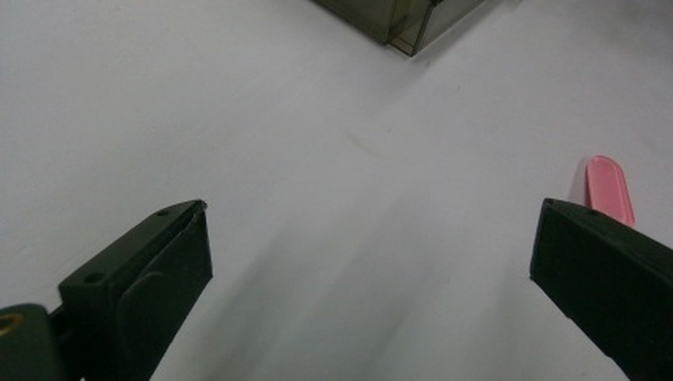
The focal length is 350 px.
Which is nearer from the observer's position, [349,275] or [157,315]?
[157,315]

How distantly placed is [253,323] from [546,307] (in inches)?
4.42

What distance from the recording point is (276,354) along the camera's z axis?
4.56 inches

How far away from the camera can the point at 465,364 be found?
0.12 m

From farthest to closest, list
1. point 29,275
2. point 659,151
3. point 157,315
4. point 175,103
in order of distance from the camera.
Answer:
point 659,151, point 175,103, point 29,275, point 157,315

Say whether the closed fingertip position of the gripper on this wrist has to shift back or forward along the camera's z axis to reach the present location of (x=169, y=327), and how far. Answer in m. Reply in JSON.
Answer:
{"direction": "back", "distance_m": 0.042}

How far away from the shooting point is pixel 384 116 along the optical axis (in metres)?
0.17

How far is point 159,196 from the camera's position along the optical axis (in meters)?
0.14

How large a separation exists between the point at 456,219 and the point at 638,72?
0.17 meters

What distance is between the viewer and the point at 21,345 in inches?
1.96

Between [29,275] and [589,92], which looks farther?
[589,92]

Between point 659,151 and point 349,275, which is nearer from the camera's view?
point 349,275

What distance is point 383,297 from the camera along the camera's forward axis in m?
0.13

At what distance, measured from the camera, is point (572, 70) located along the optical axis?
0.20 metres

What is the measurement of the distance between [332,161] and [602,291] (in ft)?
0.35

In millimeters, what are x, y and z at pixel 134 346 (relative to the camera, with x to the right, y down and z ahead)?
(-36, 28, 61)

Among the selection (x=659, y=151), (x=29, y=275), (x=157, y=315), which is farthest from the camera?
(x=659, y=151)

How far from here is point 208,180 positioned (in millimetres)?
143

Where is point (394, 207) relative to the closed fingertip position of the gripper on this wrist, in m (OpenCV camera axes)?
(0.015, 0.000, 0.033)

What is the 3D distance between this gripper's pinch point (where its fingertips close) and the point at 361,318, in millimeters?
40

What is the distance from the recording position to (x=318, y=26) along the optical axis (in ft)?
0.64

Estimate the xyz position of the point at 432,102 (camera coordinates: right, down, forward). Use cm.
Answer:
(5.0, -4.6, 17.8)

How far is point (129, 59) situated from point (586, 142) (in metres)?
0.23

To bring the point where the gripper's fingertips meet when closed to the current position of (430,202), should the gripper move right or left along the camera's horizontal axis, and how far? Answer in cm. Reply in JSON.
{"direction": "right", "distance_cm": 3.1}

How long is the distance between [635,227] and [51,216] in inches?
9.64

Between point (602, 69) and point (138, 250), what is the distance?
0.26 meters

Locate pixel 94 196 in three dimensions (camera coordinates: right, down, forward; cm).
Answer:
(-9.5, 0.2, 13.4)
